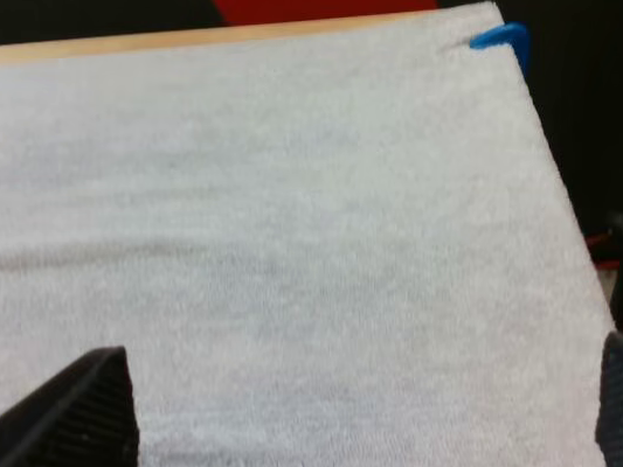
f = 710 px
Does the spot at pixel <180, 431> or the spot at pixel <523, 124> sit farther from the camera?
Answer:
spot at pixel <523, 124>
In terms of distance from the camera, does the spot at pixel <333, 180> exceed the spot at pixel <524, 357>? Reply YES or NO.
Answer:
YES.
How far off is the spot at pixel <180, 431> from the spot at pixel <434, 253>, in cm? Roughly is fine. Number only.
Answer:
20
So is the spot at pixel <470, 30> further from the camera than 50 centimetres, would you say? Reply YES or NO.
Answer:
YES.
